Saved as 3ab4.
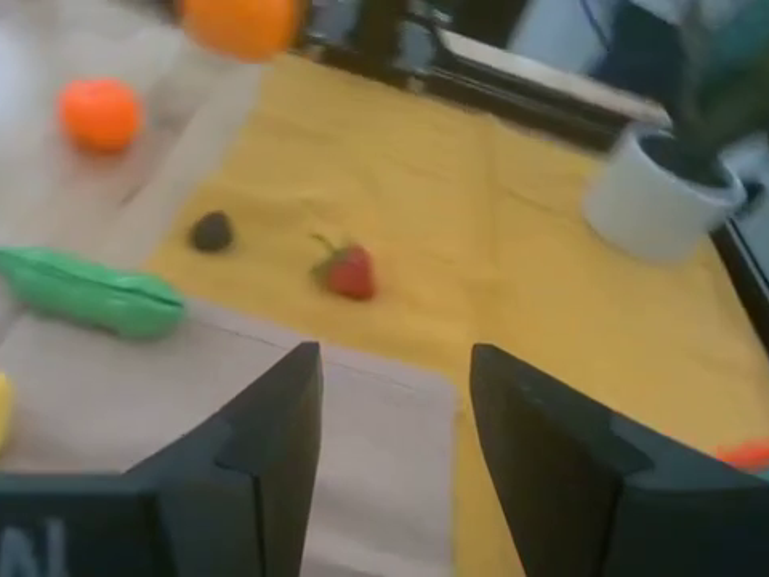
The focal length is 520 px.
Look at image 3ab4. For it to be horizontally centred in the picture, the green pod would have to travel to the right.
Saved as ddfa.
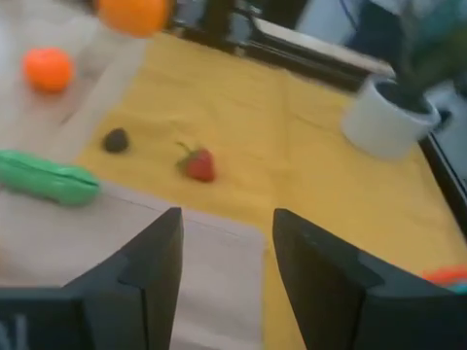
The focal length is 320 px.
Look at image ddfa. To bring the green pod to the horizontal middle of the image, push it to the right.
